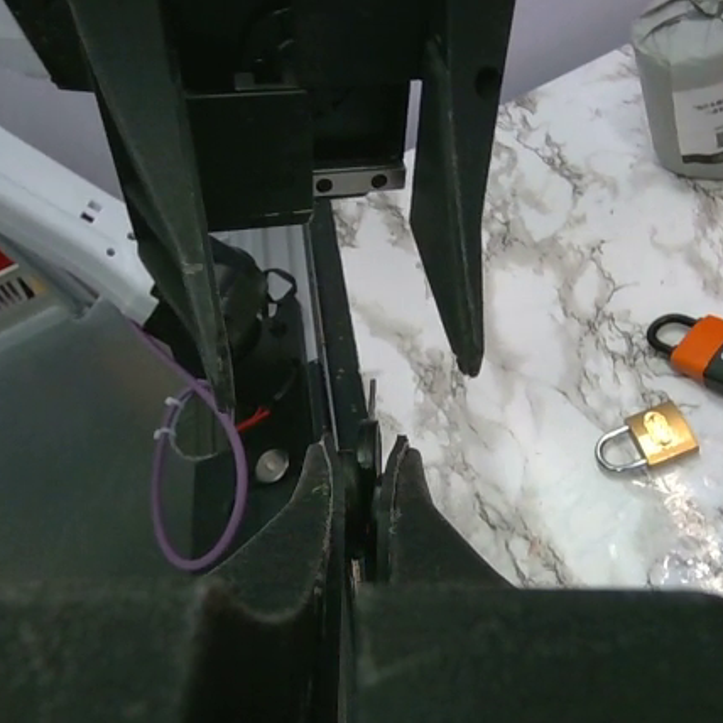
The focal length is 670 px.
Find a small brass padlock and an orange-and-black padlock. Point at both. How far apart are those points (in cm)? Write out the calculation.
Small brass padlock: pixel (649, 438), depth ≈ 40.6 cm
Orange-and-black padlock: pixel (710, 352), depth ≈ 41.0 cm
Difference in the image plane ≈ 6.6 cm
Depth difference = 41.0 - 40.6 = 0.4 cm
Total distance = √(difference in the image plane² + depth difference²) = √(6.6² + 0.4²) = 6.6 cm
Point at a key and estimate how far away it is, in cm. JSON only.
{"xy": [367, 453], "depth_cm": 13.8}
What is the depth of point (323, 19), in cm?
18.4
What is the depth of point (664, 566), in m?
0.37
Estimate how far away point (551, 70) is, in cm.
69.7
